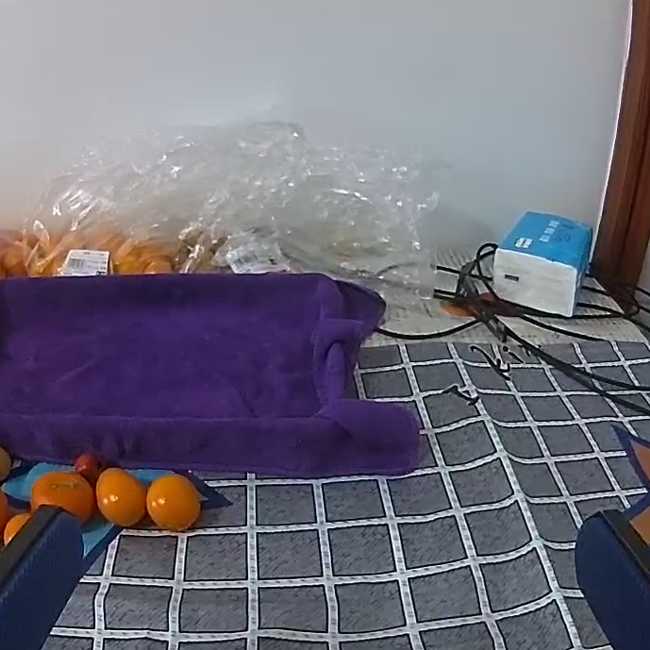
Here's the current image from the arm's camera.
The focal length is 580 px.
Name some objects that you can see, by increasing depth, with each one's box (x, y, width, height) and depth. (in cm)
orange fruit: [30, 471, 65, 52]; 31.9 cm
orange fruit: [96, 468, 50, 58]; 32.5 cm
orange fruit: [145, 474, 57, 57]; 32.6 cm
blue and white tissue pack: [492, 212, 100, 104]; 54.3 cm

